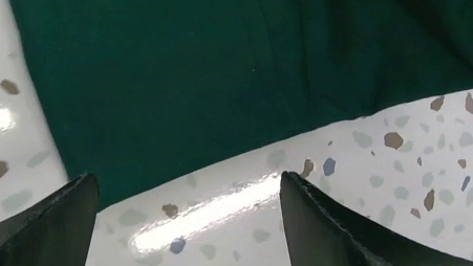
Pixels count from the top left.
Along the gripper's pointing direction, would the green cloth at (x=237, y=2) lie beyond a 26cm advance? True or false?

False.

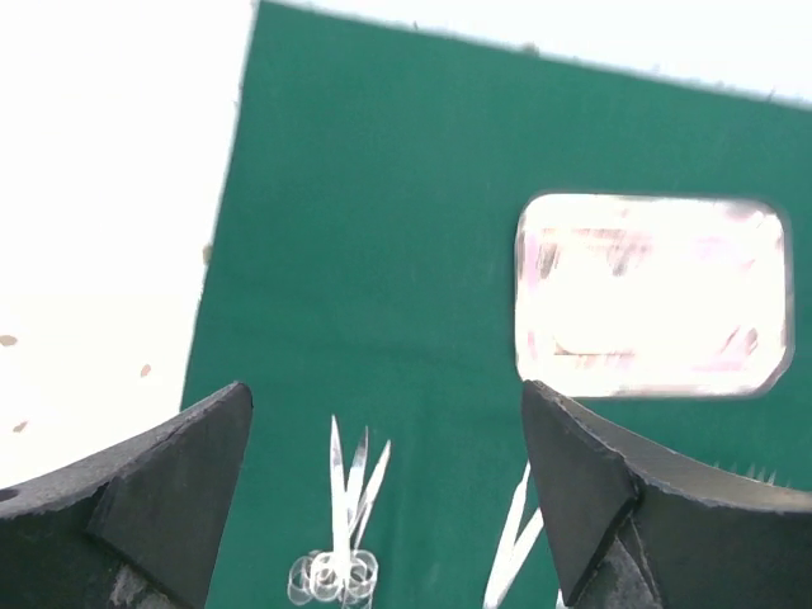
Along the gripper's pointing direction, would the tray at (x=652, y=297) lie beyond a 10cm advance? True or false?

True.

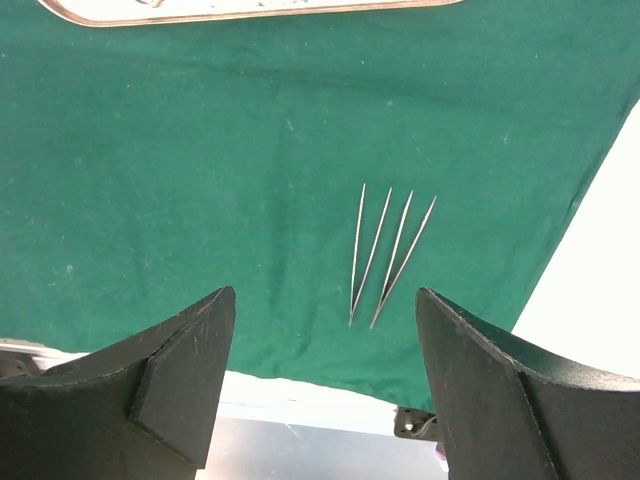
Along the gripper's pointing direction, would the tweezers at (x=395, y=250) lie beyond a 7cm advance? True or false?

True.

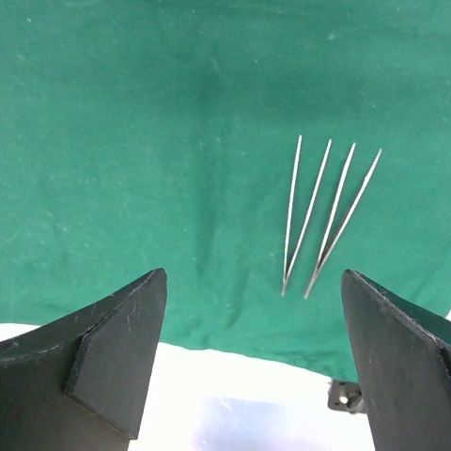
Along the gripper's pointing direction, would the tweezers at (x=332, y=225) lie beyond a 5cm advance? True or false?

True.

